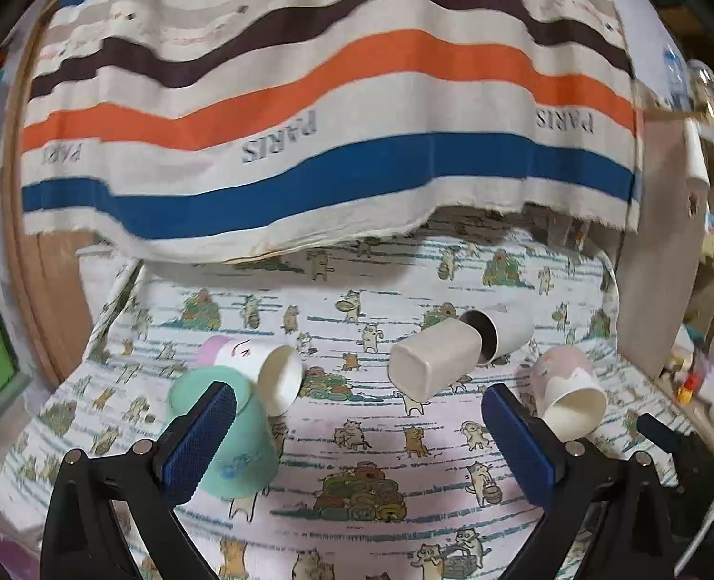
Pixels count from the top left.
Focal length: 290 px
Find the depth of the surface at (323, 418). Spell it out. Twenty-nine centimetres
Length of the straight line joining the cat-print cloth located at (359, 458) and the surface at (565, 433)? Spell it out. Twenty-three centimetres
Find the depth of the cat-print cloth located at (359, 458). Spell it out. Twenty-four centimetres
